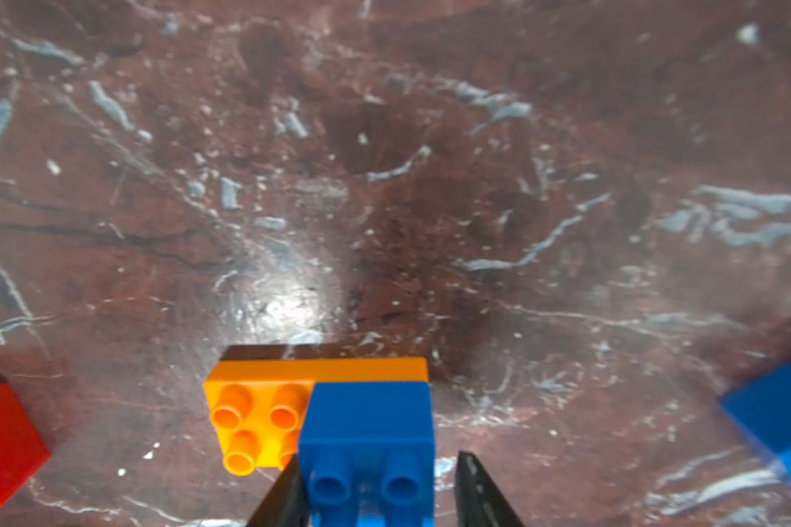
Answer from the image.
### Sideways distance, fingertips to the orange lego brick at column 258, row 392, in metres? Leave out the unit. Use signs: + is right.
-0.036

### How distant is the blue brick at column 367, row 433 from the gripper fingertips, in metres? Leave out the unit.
0.021

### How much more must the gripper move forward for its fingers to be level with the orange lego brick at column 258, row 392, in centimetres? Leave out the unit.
1.1

